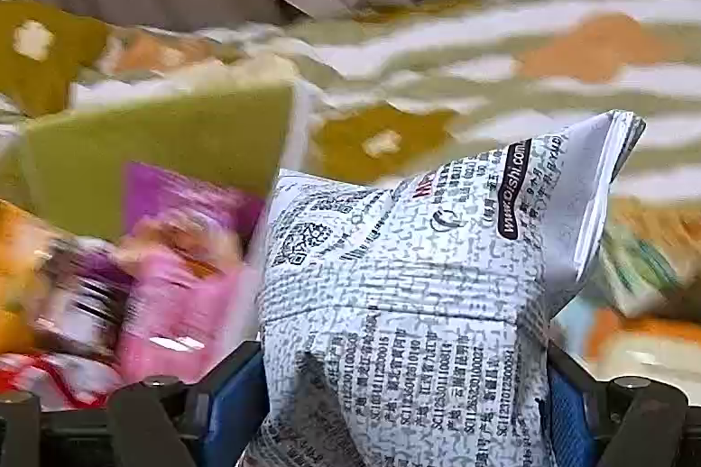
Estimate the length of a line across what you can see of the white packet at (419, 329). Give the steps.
True size ≈ 5.7 cm
Edge pixels: (260, 299), (546, 354)
Size in the image = √((546 − 260)² + (354 − 299)²) = 291 px
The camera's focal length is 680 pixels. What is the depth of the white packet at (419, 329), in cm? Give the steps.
Depth = focal length × true size ÷ size in the image = 680 × 5.7 ÷ 291 = 13.3 cm
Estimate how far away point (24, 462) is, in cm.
7.4
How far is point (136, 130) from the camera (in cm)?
47.8
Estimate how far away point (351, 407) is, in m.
0.118
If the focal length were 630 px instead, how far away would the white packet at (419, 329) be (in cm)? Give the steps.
Depth = focal length × true size ÷ size in the image = 630 × 5.7 ÷ 291 = 12.3 cm
